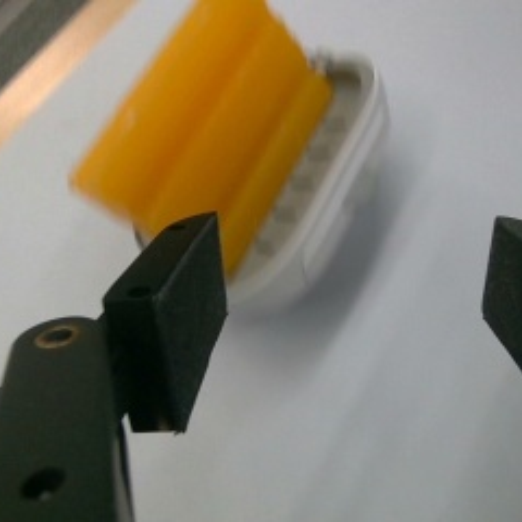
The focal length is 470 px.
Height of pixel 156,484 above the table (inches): 0.0
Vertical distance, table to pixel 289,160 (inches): 1.6
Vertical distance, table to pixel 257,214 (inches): 1.5
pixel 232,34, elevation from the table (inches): 3.2
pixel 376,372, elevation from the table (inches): 0.0
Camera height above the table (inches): 8.6
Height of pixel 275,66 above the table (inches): 2.6
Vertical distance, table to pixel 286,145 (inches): 1.8
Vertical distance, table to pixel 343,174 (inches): 1.7
